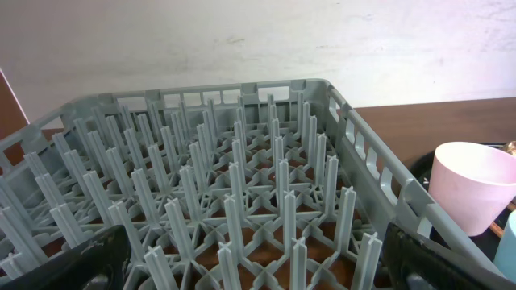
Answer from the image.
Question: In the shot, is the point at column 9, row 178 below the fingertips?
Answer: No

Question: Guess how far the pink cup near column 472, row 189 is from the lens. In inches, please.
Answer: 9.7 inches

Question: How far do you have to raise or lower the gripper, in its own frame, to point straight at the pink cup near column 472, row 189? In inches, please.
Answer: Down by 2.9 inches

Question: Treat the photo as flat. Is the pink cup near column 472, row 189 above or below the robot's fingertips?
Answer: Above

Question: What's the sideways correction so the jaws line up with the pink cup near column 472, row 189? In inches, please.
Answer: Right by 8.0 inches

